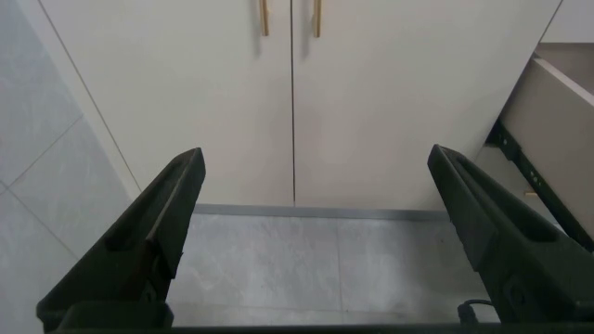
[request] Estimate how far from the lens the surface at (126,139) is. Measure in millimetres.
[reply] 608 millimetres.
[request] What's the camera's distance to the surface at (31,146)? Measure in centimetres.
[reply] 48.2 centimetres.
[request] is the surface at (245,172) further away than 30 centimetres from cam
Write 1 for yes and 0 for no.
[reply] 1
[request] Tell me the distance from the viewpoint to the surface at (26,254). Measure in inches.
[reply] 19.2 inches.
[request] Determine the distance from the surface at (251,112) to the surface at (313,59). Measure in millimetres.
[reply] 147 millimetres.
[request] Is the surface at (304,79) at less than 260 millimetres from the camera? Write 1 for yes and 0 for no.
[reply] 0
